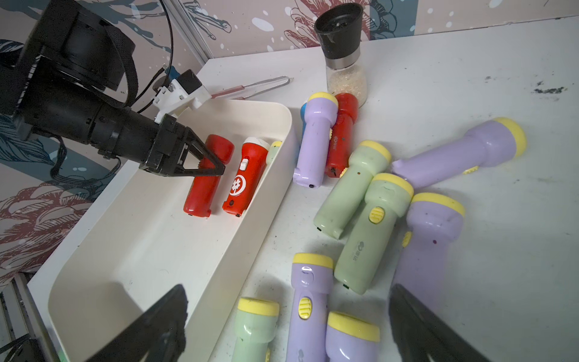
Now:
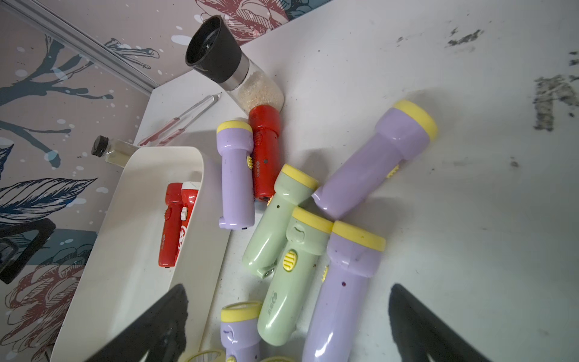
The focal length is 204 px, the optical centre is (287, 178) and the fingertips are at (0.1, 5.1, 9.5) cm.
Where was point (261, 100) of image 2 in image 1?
[354, 89]
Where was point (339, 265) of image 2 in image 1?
[428, 226]
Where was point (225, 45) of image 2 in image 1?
[354, 31]
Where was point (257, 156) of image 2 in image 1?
[336, 133]
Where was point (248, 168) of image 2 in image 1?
[328, 137]
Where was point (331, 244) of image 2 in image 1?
[418, 209]
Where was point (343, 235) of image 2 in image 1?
[432, 200]
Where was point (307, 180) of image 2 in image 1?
[388, 156]
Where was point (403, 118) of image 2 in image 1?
[502, 130]
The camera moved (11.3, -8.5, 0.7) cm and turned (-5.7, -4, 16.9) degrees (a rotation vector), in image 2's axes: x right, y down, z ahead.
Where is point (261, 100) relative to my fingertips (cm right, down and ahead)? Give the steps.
Same point in image 1: (354, 89)
Lens distortion: small
Corrected for the turn = (354, 89) rotated by (5.7, 4, -16.9) degrees = (340, 42)
Disparity in x = 340 - 261 = 79 px
Pixels from centre = 340 - 287 = 53 px
Depth = (focal length * move right - pixels from centre * move ahead) / disparity = (204 * 11.3 - 53 * 0.7) / 79 = (2305.2 - 37.1) / 79 = 2268.1 / 79 = 28.7 cm
Right of the camera ≈ -3.7 cm
Down from the camera ≈ -10.3 cm
From the fingertips = (right, down, depth) - fingertips = (-3.7, -10.3, 28.7) - (0.1, 5.1, 9.5) = (-3.8, -15.4, 19.2) cm
Would closing now pinch that exact spot? no
